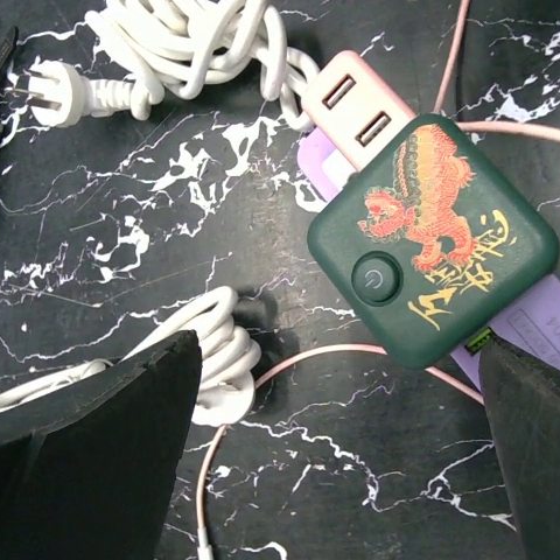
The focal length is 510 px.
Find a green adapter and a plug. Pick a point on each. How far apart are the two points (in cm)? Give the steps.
Green adapter: at (433, 244), depth: about 13.6 cm
Plug: at (361, 113), depth: about 16.2 cm
Difference across the image: about 4.8 cm
Depth difference = 16.2 - 13.6 = 2.6 cm
Total distance = sqrt(difference across the image^2 + depth difference^2) = sqrt(4.8^2 + 2.6^2) = 5.5 cm
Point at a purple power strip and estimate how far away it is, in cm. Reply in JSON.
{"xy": [546, 323], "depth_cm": 18.2}
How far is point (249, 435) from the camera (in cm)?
25.8
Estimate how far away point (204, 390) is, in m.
0.233
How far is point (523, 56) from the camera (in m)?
0.217
